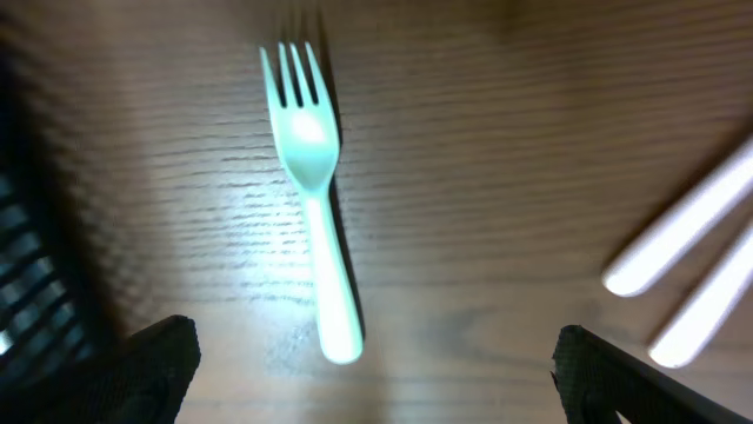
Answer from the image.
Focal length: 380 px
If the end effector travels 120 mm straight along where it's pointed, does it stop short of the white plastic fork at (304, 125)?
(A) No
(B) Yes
A
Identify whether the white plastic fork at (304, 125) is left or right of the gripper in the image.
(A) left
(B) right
A
